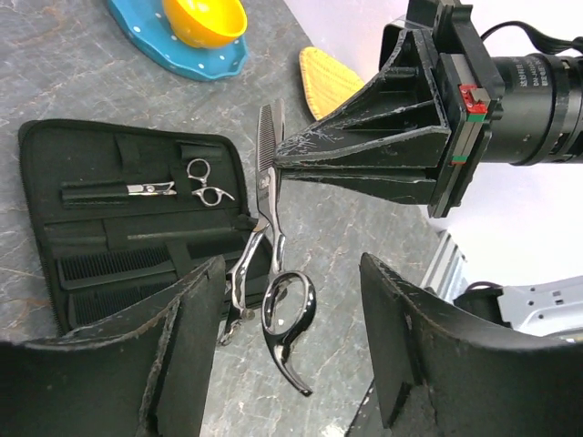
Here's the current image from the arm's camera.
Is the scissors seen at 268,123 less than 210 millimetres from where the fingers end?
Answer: Yes
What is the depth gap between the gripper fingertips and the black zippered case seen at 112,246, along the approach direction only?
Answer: 101 millimetres
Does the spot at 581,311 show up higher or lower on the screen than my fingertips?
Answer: Lower
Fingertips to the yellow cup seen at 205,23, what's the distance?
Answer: 382 millimetres
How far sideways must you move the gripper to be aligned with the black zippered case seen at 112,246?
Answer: Left by 160 millimetres
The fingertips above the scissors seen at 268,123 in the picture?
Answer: No
